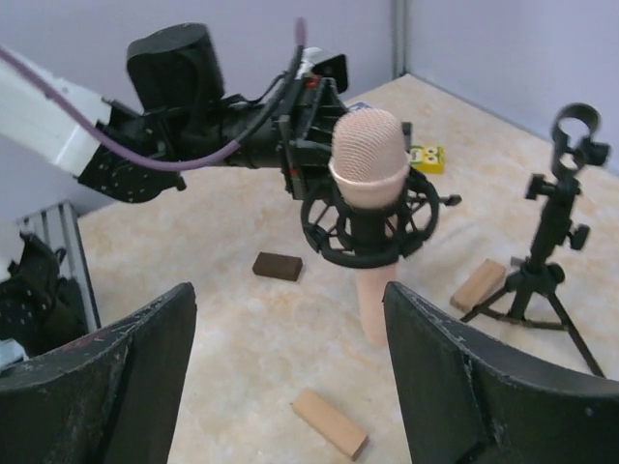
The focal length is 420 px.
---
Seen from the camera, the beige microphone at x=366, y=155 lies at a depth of 10 inches.
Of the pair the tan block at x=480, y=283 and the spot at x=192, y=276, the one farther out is the spot at x=192, y=276.
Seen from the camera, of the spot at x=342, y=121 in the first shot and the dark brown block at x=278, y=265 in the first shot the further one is the dark brown block at x=278, y=265 in the first shot.
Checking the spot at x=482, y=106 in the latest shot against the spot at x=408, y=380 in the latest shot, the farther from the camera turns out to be the spot at x=482, y=106 in the latest shot.
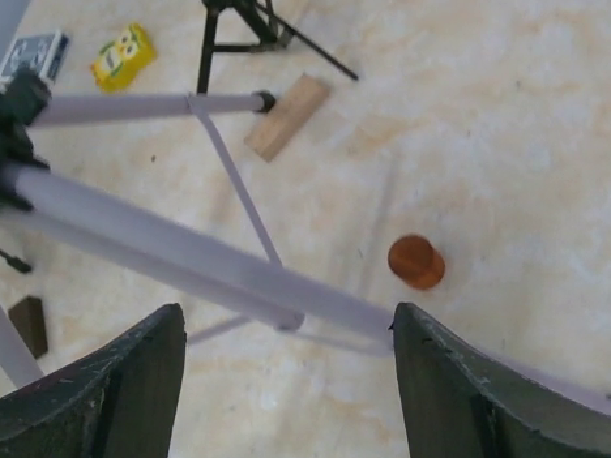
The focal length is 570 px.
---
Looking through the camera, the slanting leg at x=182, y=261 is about 7 inches away.
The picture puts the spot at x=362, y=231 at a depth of 16 inches.
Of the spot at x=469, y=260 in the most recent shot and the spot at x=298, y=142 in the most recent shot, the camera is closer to the spot at x=469, y=260 in the most recent shot.
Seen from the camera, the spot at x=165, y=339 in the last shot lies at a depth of 5 inches.
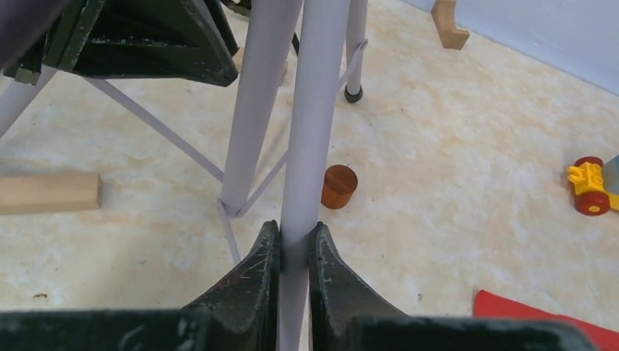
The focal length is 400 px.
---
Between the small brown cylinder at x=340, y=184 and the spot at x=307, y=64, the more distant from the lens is the small brown cylinder at x=340, y=184.
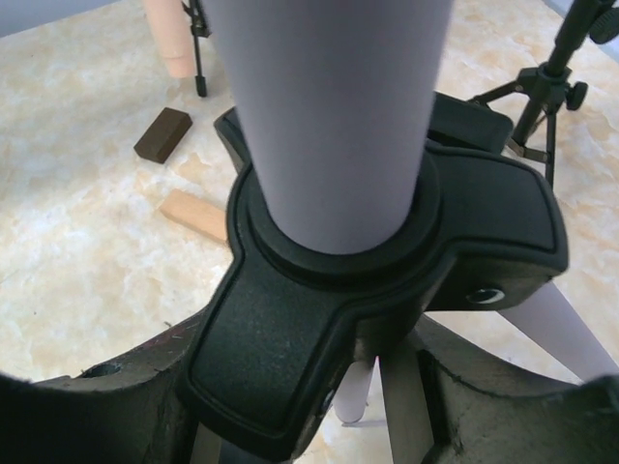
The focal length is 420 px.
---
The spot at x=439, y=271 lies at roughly 3 inches from the camera.
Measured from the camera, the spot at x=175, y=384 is 3 inches away.
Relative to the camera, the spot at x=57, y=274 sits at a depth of 15 inches.
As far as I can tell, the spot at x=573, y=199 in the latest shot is 14 inches from the camera.
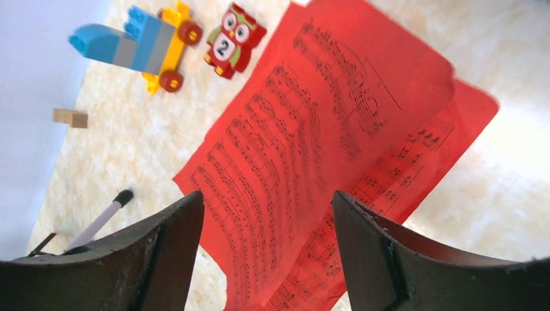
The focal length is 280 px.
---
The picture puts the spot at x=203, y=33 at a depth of 14 inches.
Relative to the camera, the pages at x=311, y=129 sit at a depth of 11 inches.
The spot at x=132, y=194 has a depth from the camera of 17 inches.
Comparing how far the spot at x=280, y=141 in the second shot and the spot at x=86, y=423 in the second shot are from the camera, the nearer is the spot at x=86, y=423 in the second shot.
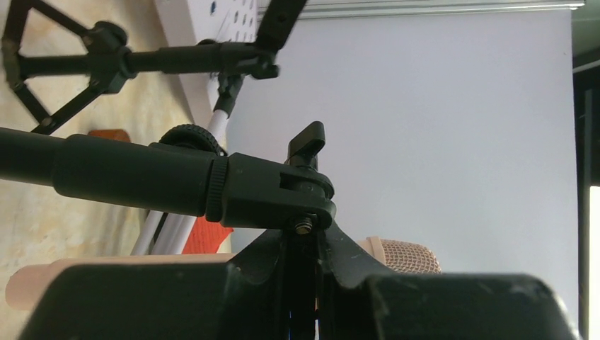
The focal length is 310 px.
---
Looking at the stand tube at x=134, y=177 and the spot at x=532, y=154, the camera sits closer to the stand tube at x=134, y=177.
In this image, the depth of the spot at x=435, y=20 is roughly 32 inches.
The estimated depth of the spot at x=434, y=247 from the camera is 33 inches.
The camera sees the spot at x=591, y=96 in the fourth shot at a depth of 16 inches.
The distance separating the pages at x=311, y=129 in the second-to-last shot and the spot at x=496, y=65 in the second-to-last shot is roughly 6 inches.
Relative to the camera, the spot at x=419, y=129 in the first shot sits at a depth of 29 inches.
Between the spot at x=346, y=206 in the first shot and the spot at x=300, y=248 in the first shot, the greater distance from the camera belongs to the spot at x=300, y=248 in the first shot.
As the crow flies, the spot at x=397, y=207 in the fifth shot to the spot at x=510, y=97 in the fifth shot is 4 inches.
